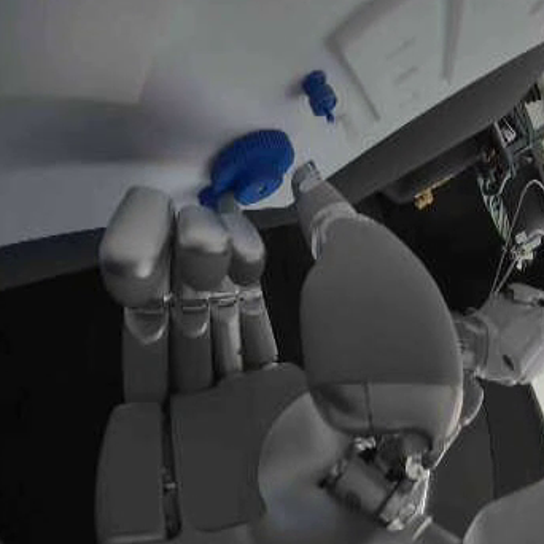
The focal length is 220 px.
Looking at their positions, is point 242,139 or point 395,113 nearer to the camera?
point 242,139

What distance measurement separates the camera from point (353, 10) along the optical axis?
0.178 ft

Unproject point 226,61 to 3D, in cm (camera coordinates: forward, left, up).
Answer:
(6.4, 1.8, 6.3)

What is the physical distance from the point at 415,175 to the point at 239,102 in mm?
1351

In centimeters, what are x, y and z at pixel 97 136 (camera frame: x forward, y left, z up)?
(6.4, 7.2, 4.2)

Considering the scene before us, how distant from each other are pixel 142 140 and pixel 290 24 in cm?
7.5

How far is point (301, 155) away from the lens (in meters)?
0.17

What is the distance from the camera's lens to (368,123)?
0.502 feet

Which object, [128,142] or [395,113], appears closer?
[128,142]

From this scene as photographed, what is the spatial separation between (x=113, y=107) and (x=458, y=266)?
314.5 cm

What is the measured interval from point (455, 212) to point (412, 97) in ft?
9.69

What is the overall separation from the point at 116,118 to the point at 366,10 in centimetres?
10.6

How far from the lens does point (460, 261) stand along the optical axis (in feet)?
6.78

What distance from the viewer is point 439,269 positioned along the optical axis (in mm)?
2271

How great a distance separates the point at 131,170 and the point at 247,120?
66 mm

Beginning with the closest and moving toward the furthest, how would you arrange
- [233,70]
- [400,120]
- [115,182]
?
[233,70]
[115,182]
[400,120]

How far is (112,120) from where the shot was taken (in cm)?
6.2

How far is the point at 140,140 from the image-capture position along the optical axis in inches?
3.16

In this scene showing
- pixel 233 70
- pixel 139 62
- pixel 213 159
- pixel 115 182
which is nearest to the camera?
pixel 139 62

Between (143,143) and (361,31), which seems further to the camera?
(143,143)

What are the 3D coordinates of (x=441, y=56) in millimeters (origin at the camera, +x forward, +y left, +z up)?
(81, -109, 107)

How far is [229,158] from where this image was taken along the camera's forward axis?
114mm

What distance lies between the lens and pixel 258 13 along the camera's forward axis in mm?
49
